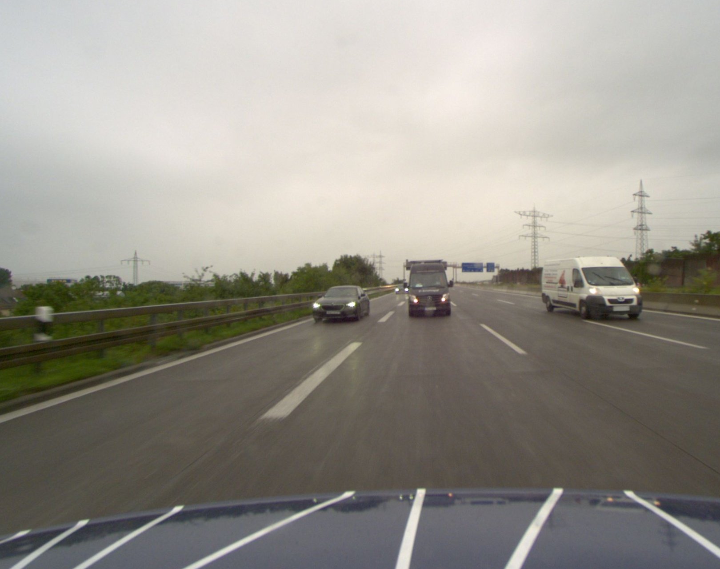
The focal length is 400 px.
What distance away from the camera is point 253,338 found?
13.9 meters

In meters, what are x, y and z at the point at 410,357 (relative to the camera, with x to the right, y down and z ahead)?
(1.16, 1.63, 8.97)

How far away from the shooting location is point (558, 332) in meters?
11.6

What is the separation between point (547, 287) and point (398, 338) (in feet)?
32.6

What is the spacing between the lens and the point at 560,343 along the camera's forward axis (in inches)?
378

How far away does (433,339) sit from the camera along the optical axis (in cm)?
1146

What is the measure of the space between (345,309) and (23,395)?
10844mm

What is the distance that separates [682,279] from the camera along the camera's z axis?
146 feet

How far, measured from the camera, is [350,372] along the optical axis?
783 centimetres

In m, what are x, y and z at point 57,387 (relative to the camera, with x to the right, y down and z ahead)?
(-4.72, 1.65, 7.28)

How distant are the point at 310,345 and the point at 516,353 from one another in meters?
5.67

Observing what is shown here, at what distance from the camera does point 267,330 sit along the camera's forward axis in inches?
609

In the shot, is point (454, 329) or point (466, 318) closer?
point (454, 329)

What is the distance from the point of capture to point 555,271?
1738cm

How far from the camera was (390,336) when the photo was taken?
12.7 meters

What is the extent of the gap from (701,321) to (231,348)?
50.4 ft

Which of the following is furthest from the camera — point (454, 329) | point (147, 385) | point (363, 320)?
point (363, 320)

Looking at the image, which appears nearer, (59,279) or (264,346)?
(264,346)

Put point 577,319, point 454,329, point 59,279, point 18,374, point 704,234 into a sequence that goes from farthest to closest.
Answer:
1. point 704,234
2. point 59,279
3. point 577,319
4. point 454,329
5. point 18,374

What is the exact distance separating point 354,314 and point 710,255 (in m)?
45.9

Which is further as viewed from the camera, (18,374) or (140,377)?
(140,377)

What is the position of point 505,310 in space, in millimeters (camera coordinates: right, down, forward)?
(7761, 1385, 20487)

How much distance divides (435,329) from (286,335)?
196 inches
